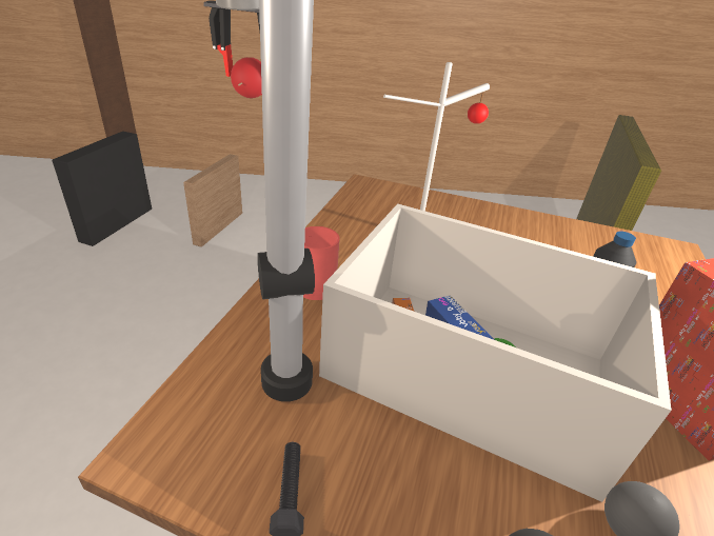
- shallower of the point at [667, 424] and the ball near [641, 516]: the ball near [641, 516]
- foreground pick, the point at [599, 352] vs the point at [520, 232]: the point at [599, 352]
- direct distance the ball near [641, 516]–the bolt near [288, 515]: 361mm
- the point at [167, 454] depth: 546mm
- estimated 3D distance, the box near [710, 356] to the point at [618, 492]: 222mm
